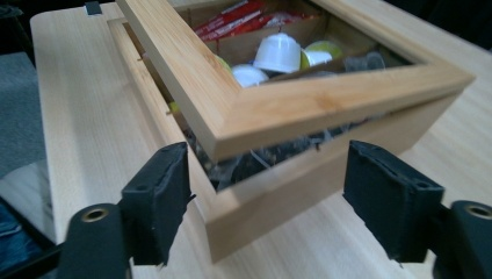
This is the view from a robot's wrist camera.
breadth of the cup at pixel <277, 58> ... 39 millimeters
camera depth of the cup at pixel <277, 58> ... 230 millimeters
